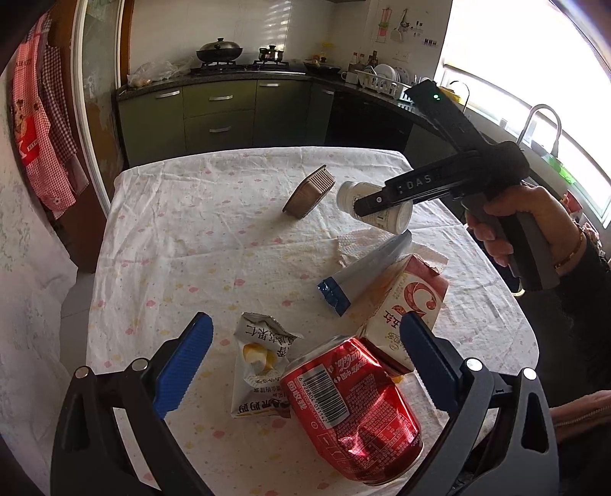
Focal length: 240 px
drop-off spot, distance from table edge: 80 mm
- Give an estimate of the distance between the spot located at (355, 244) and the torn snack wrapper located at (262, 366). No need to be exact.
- 19 cm
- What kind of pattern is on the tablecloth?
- Small scattered pinkish spots
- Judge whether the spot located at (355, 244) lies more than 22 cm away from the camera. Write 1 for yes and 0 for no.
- 1
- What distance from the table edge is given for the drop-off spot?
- 80 mm
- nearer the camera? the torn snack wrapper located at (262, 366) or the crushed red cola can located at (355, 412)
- the crushed red cola can
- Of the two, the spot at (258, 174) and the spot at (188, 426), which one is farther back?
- the spot at (258, 174)
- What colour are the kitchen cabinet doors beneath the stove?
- Dark olive green
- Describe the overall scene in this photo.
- A table with a pale cloth stands in a kitchen, with several discarded-looking packages and containers lying on it. A person on the right holds a dark gripping tool around a white container, while another gripper's jaws frame the bottom of the view. Behind the table are a counter with a stove and cookware, and a bright window on the right.
